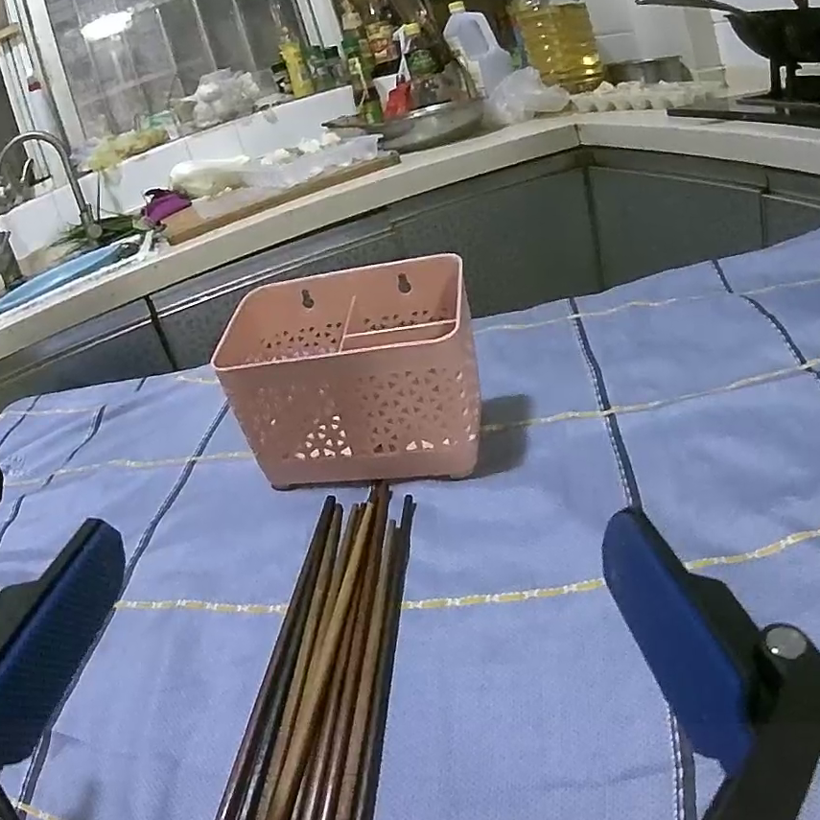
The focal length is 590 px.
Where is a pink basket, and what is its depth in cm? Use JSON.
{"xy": [357, 366], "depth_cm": 34.8}
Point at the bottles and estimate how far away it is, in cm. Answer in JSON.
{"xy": [357, 50], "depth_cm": 125.0}
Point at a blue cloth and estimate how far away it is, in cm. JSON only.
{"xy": [740, 472], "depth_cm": 29.4}
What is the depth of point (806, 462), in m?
0.277
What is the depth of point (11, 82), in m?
1.096
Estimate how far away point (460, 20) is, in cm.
111.1
